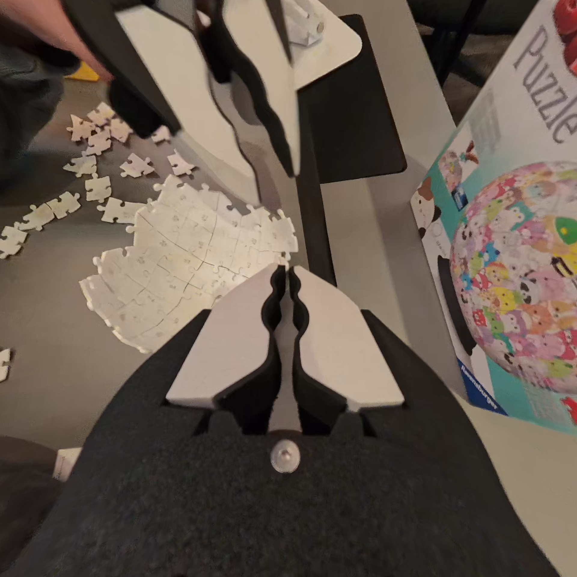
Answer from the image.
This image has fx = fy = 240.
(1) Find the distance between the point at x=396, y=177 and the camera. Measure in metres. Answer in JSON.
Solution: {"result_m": 0.254}
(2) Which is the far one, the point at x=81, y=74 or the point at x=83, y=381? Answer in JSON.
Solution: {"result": "point at x=81, y=74"}
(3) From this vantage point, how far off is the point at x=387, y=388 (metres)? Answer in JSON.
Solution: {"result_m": 0.067}
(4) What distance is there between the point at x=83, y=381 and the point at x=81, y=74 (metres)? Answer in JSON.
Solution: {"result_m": 0.380}
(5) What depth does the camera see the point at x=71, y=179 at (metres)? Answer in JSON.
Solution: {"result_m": 0.278}
